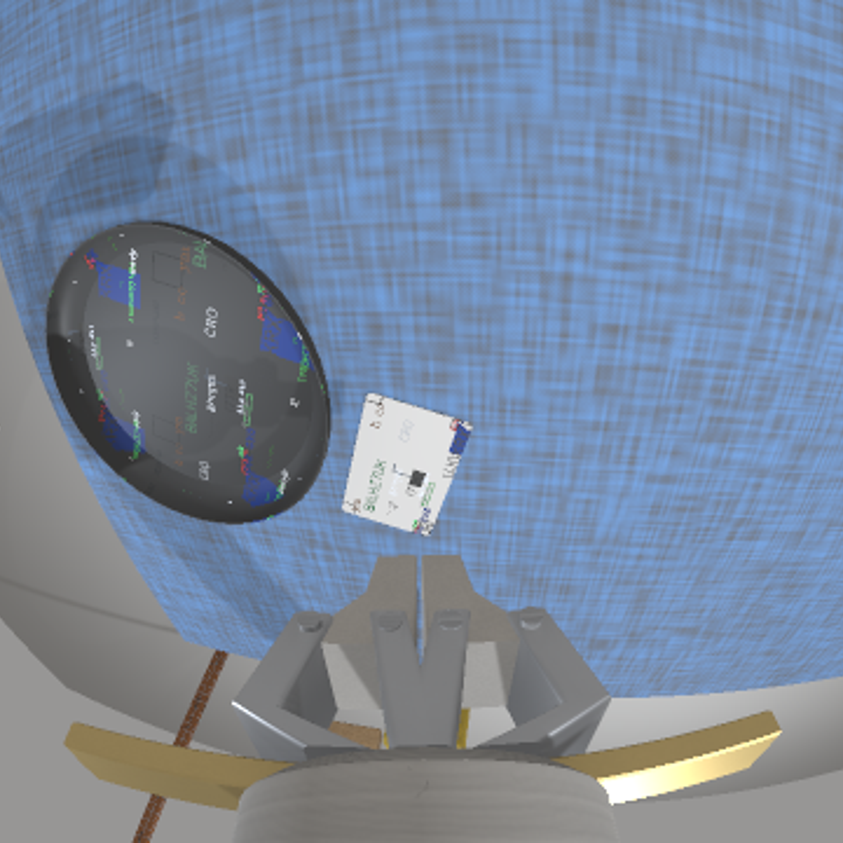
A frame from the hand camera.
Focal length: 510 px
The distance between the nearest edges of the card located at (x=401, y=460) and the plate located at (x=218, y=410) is 18 mm.
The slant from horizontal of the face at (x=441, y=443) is 0°.
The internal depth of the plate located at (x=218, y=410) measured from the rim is 19 mm.
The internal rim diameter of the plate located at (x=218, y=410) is 178 mm.
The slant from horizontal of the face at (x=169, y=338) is 0°.
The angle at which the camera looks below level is 55°.
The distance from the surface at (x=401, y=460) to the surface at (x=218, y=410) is 104 mm.
